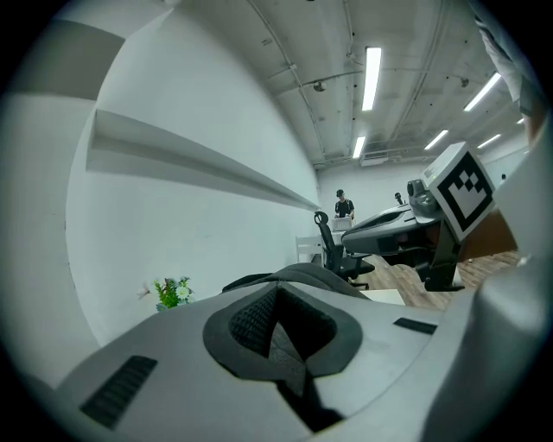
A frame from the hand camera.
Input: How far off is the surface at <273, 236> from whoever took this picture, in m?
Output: About 1.378 metres
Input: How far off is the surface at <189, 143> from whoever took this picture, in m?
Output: About 0.482 metres
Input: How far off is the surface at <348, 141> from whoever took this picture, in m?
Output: About 3.140 metres
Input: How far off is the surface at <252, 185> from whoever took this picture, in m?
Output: About 1.129 metres
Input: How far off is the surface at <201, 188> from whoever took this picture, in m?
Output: About 0.662 metres
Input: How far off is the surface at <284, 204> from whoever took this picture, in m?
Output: About 1.777 metres
